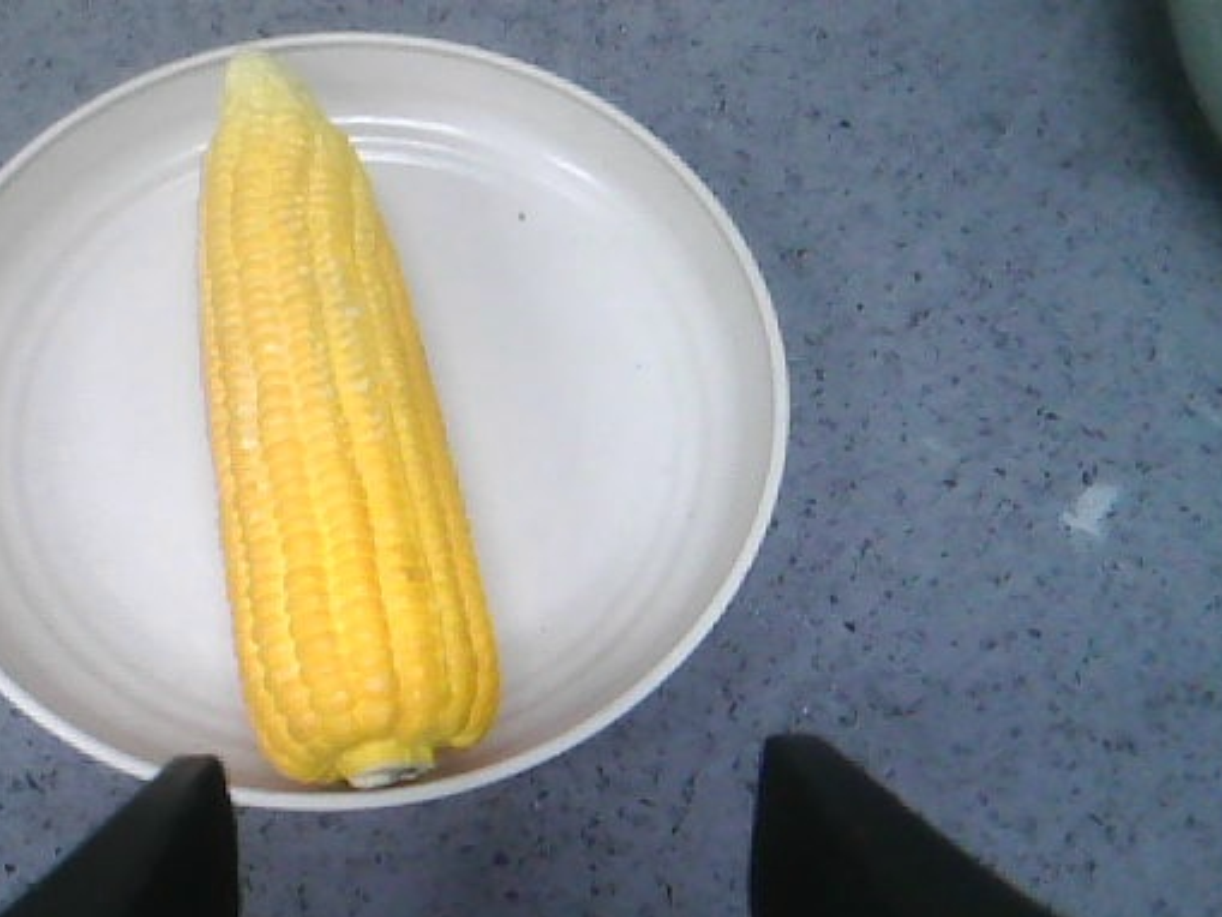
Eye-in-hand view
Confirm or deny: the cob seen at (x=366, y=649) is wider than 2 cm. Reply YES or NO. YES
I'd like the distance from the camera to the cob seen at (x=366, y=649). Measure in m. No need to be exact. Around 0.21 m
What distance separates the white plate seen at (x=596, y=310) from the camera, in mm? Around 292 mm
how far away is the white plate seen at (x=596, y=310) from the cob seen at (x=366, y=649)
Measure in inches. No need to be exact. Around 5 in
